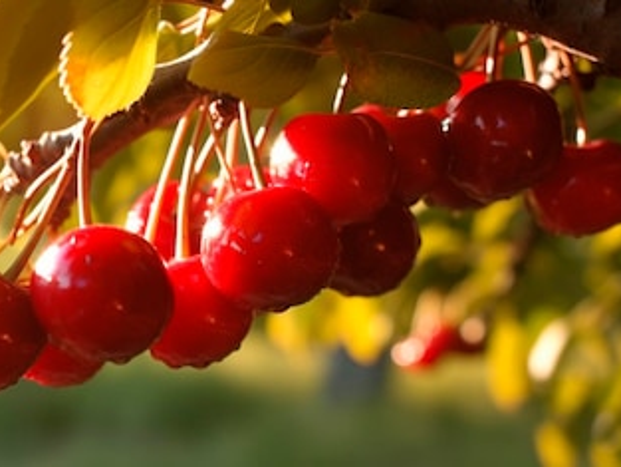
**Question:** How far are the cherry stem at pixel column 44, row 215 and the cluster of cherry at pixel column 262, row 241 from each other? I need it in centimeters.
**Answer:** 4.4

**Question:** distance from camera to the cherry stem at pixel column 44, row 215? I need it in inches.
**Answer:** 16.5

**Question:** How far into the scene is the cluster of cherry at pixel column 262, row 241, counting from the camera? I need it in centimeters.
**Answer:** 39.5

